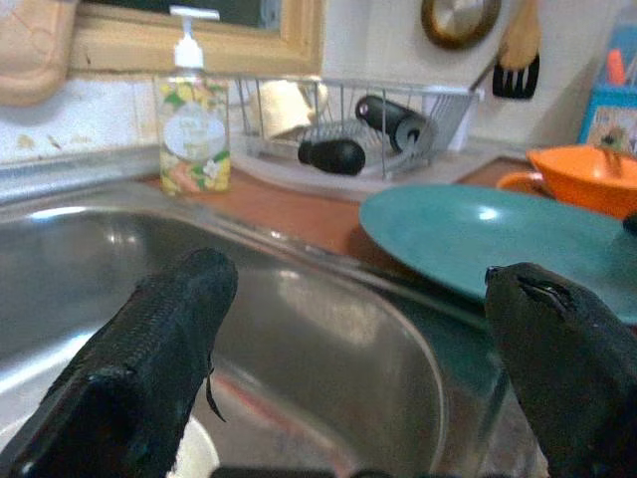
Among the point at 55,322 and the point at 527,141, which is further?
the point at 527,141

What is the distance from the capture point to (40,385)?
1.161 feet

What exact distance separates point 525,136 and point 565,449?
2.652 feet

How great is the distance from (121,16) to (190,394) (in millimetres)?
550

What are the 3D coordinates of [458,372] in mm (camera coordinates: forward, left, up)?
(204, -69, -67)

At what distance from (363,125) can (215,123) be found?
0.32 metres

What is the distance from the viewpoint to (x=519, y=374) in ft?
0.27

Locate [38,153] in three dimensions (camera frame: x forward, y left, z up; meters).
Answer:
(0.415, 0.296, 0.091)

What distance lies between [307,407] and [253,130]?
39.2 cm

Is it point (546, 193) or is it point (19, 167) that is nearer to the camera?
point (19, 167)

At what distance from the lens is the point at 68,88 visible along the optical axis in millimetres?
421

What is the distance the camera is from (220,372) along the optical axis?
381mm

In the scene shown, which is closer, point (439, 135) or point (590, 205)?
point (590, 205)

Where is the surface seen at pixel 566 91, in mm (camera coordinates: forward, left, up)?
(702, -429, 264)

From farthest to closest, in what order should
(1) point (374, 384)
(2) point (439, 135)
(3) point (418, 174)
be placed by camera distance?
(2) point (439, 135)
(3) point (418, 174)
(1) point (374, 384)

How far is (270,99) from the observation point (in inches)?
21.21

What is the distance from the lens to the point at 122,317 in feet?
0.23

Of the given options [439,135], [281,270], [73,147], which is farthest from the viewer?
[439,135]

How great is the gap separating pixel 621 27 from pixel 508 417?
2.235 feet

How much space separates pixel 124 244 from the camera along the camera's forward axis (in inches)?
15.02

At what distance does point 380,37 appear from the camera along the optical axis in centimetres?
84.9

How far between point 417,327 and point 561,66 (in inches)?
26.44

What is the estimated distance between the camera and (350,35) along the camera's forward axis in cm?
82.1
